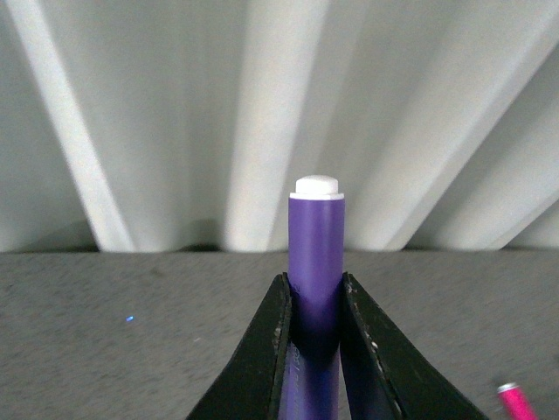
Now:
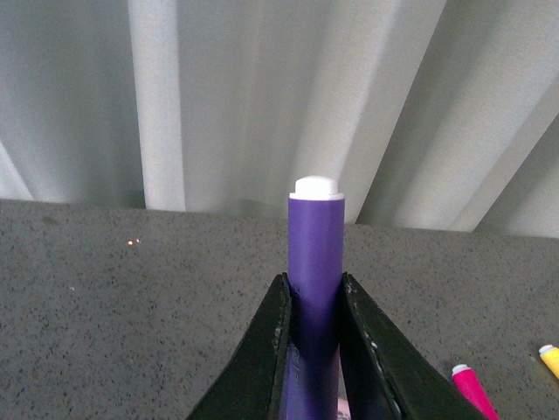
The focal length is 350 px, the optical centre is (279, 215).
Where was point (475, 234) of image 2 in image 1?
[506, 254]
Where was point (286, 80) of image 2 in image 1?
[360, 142]
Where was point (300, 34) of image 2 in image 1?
[380, 109]
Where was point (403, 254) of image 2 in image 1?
[449, 278]
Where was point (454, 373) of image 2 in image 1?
[502, 390]
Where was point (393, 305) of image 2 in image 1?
[448, 331]
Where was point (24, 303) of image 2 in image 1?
[166, 358]
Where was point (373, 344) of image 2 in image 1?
on the gripper
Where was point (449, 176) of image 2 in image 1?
[494, 214]
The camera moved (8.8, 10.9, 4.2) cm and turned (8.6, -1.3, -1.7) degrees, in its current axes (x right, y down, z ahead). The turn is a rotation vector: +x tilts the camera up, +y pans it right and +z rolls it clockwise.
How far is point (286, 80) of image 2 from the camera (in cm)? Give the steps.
Same point in image 1: (360, 142)
Lens distortion: small
Without the rotation = (360, 142) rotated by (-8.6, 1.3, 1.7) degrees = (368, 198)
Shift in y = 198 - 80 = 118 px
Pixels from centre = 198 - 215 = -17 px
Depth = (focal length * move down - pixels from centre * move ahead) / shift = (350 * 10.9 - (-17) * 4.2) / 118 = (3815 - (-71.4)) / 118 = 3886.4 / 118 = 32.9 cm
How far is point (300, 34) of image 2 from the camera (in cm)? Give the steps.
Same point in image 1: (380, 109)
Lens distortion: small
Without the rotation = (380, 109) rotated by (-8.6, 1.3, 1.7) degrees = (387, 167)
Shift in y = 167 - 34 = 133 px
Pixels from centre = 167 - 215 = -48 px
Depth = (focal length * move down - pixels from centre * move ahead) / shift = (350 * 10.9 - (-48) * 4.2) / 133 = (3815 - (-201.6)) / 133 = 4016.6 / 133 = 30.2 cm
